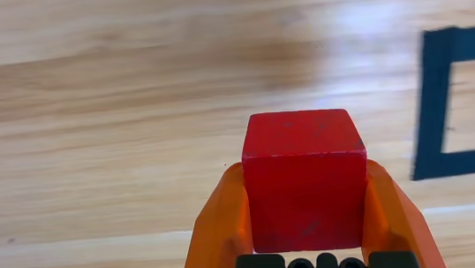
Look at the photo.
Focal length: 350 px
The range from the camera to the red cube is 11 cm.
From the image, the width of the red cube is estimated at 4 cm.
